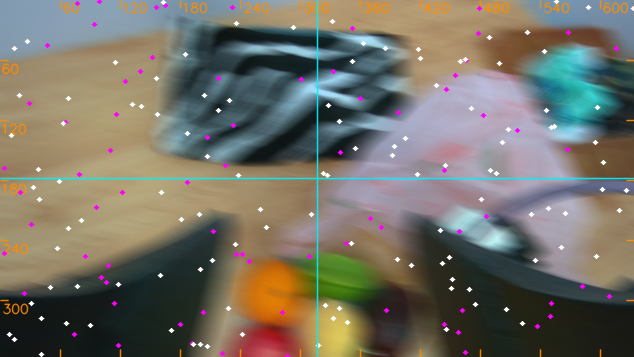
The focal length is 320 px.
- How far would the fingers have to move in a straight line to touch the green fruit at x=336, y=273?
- 26.8 centimeters
